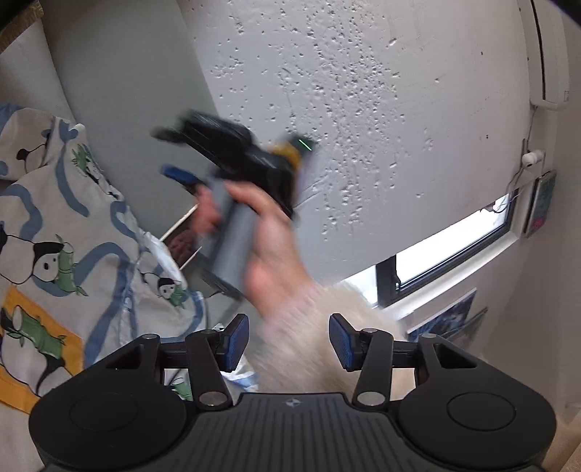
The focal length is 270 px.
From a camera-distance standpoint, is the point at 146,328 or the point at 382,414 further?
the point at 146,328

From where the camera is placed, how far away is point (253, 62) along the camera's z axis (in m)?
0.581

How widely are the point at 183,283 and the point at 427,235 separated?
0.989 m

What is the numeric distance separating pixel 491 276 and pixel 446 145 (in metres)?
1.302

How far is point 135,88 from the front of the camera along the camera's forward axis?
16.13 inches

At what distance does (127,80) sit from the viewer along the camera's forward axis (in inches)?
15.40

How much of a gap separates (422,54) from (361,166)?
0.491 meters

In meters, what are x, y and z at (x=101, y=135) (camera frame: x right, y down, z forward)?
(-0.386, -0.238, 0.396)

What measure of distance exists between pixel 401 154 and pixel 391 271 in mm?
654

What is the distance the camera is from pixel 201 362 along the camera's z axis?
77 millimetres

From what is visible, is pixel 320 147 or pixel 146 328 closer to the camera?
pixel 146 328

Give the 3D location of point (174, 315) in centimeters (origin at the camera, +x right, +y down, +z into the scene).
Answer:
(-19.9, 10.2, 41.0)

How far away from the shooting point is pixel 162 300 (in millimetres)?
396

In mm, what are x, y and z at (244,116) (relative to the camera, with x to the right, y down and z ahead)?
(-133, -374, 650)

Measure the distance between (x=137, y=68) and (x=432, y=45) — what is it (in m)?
0.925

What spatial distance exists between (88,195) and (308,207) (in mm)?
643

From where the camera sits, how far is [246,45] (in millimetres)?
549

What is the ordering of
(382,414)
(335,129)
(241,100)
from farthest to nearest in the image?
(335,129), (241,100), (382,414)

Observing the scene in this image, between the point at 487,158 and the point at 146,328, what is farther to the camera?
the point at 487,158

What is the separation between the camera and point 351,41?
599 millimetres

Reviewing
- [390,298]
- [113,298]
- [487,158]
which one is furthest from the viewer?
[390,298]

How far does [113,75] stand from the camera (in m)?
0.368

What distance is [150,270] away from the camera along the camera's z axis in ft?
1.321
